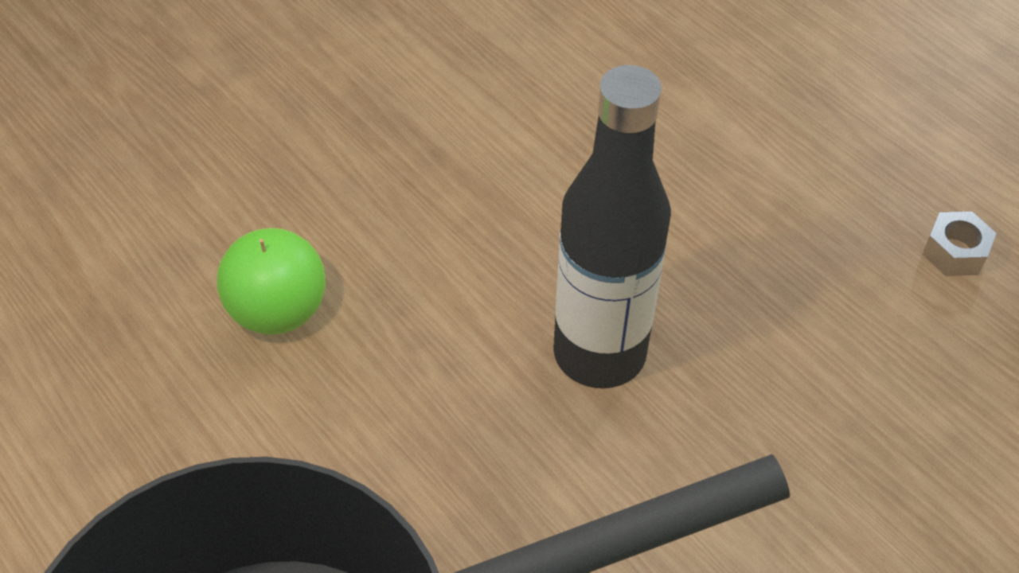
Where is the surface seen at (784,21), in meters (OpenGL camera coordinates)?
(0.216, 0.208, -0.981)

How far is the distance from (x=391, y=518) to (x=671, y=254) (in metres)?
0.319

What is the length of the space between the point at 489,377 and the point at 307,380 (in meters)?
0.114

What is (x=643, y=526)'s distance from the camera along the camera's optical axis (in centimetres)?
57.8

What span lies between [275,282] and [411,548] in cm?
21.9

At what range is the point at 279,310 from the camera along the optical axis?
76.0 cm

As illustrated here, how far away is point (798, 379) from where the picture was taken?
0.783 m

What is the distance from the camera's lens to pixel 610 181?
64.5 centimetres

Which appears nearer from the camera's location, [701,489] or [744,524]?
[701,489]

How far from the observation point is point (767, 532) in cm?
72.0

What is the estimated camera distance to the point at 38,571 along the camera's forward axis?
2.307 feet

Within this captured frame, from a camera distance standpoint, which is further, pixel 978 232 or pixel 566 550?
pixel 978 232

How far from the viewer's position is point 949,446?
75.4 cm

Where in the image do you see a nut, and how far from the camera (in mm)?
(965, 233), 842 mm

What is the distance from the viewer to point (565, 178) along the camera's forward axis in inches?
34.70

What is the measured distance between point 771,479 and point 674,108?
40.8 cm

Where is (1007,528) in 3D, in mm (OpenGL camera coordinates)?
(289, -140, -723)

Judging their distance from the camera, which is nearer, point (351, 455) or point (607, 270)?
point (607, 270)
